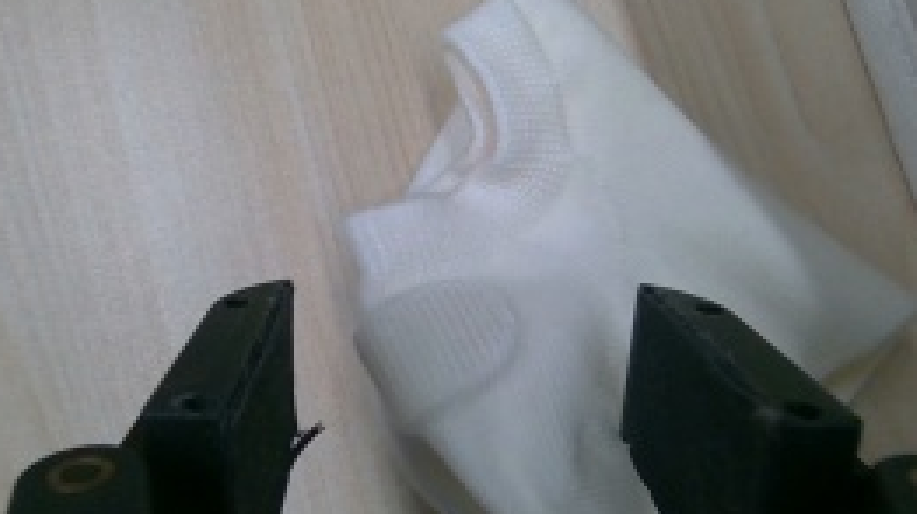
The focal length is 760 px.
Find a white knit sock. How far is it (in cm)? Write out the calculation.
Position in the image: (575, 201)
Opposite edges: (412, 481), (707, 145)
Apparent size = √((707 − 412)² + (481 − 145)²) = 447 px
Actual size ≈ 7.3 cm
Depth = focal length × actual size / apparent size = 760 × 7.3 / 447 = 12.4 cm
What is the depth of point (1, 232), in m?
0.15
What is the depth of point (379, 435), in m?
0.14
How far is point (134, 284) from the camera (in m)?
0.14
